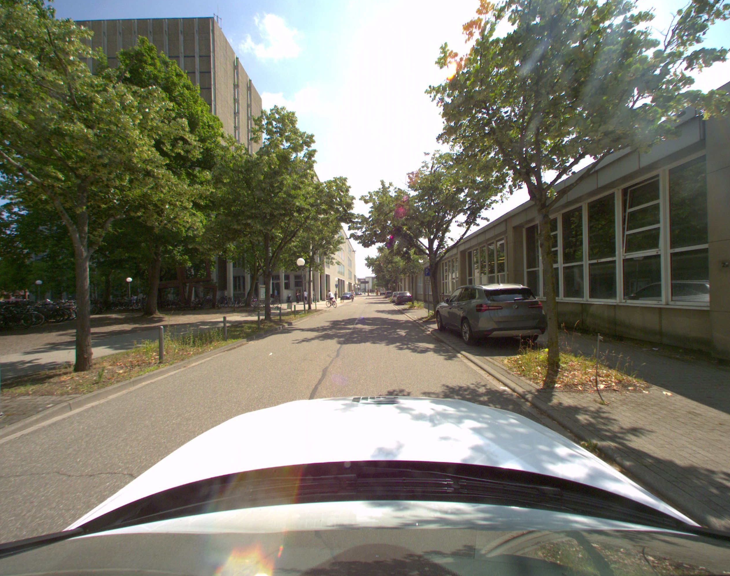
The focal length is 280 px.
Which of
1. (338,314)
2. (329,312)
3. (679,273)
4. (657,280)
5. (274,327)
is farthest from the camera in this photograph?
(329,312)

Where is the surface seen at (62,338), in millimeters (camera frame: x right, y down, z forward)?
(-9853, 1633, 9417)

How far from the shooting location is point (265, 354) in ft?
23.6

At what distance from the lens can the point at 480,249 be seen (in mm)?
19996

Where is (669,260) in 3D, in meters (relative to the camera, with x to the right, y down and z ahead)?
(6.85, -0.60, 6.19)

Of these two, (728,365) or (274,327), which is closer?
(728,365)

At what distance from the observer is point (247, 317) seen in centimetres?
1709

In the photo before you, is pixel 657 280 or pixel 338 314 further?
pixel 338 314

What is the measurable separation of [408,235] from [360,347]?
30.7 ft

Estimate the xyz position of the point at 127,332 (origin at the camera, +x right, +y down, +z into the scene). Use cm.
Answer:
(-889, 167, 1079)

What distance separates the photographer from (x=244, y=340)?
9.37 metres

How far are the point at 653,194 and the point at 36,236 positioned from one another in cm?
4147

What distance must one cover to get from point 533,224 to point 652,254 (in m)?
5.28

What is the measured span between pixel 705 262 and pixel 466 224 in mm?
7555

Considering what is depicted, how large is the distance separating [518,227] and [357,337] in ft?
28.2

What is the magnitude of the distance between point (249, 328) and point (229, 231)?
486 centimetres

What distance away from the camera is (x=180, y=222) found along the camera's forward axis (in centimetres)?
796

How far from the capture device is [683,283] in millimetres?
5904

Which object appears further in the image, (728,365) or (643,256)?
(643,256)

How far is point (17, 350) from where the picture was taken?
24.7 feet

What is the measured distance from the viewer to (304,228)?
16609 mm

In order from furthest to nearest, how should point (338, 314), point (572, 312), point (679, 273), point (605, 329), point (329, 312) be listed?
1. point (329, 312)
2. point (338, 314)
3. point (572, 312)
4. point (605, 329)
5. point (679, 273)

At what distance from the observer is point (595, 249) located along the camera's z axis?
841 cm
